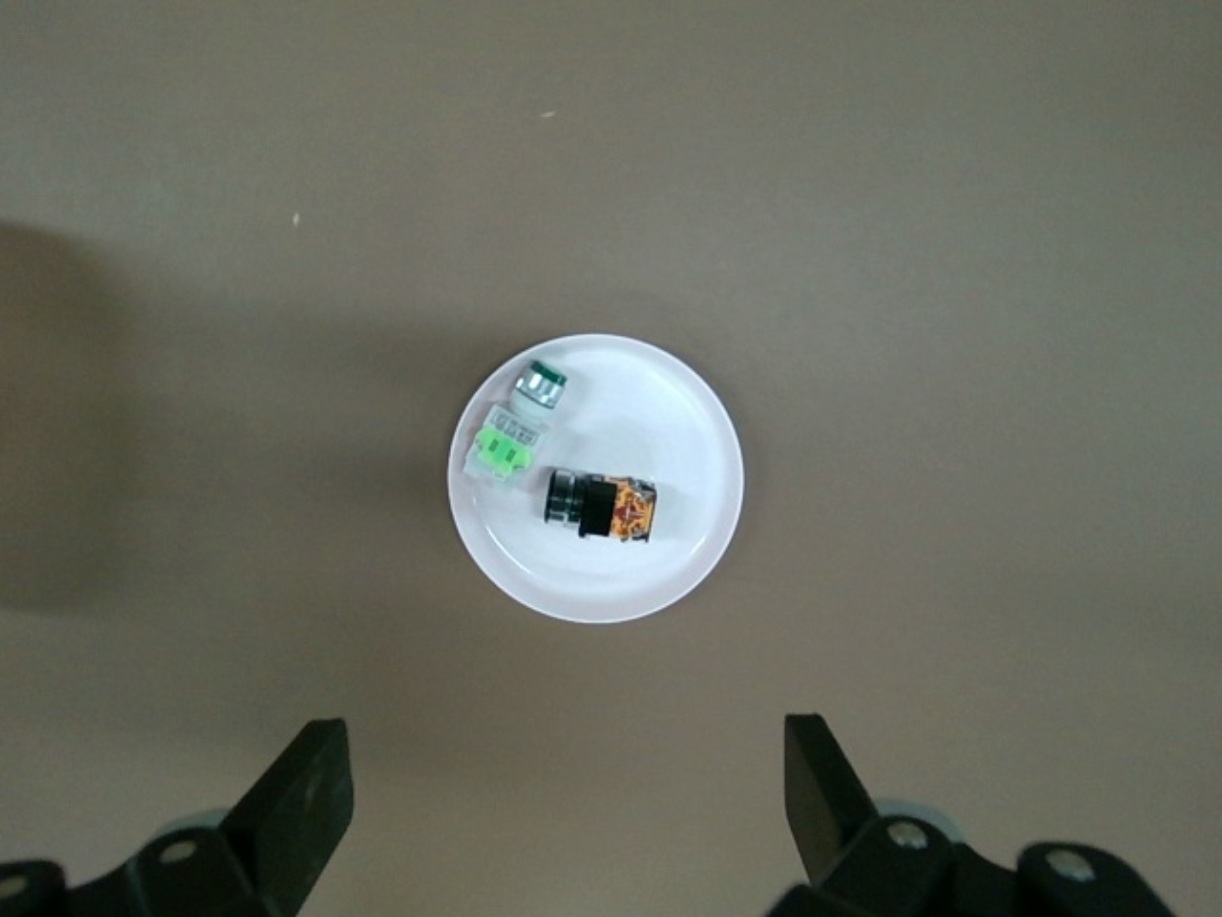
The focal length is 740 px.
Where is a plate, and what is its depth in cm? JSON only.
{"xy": [638, 415], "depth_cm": 46.5}
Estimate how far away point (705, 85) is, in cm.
43.2
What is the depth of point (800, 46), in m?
0.427
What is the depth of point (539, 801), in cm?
52.2
